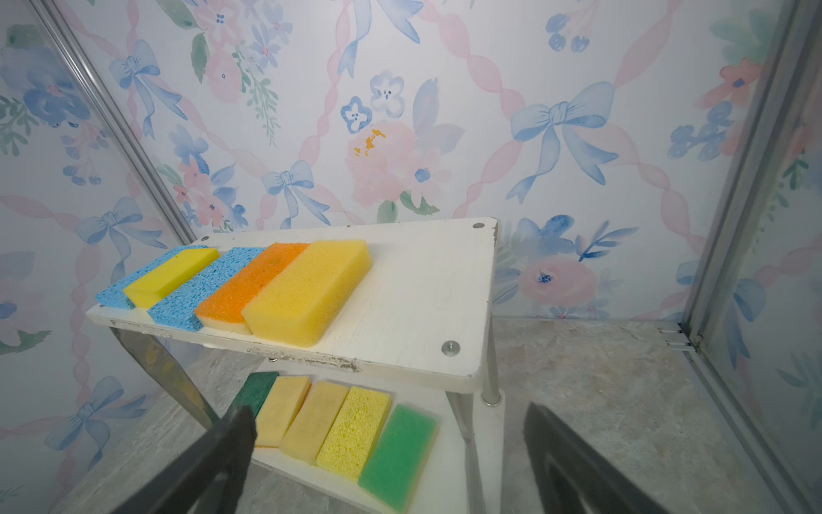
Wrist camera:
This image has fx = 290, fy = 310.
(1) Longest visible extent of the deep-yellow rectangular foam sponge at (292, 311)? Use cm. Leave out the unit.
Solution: 11.7
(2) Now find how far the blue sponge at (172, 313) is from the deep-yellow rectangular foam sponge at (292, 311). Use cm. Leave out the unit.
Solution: 15.3
